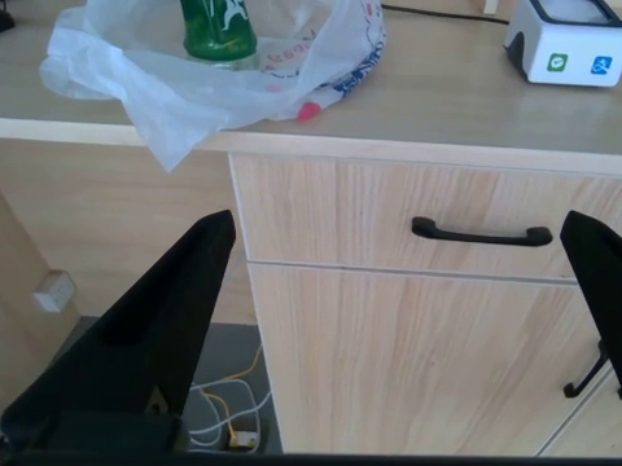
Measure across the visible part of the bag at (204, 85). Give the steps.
Physical size ≈ 22.9 cm
Endpoints: (47, 85), (355, 85)
Size in the image = 355 - 47 = 308 px
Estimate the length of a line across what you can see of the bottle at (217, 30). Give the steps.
Physical size ≈ 5.9 cm
Endpoints: (185, 30), (253, 30)
Size in the image = 253 - 185 = 68 px
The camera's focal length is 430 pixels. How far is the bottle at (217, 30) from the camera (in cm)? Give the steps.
Depth = focal length × physical size / size in the image = 430 × 5.9 / 68 = 37.3 cm
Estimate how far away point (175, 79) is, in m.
0.28
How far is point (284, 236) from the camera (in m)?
0.40
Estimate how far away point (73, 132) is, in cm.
33.3
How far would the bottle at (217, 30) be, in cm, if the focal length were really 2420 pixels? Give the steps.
Depth = focal length × physical size / size in the image = 2420 × 5.9 / 68 = 210.0 cm
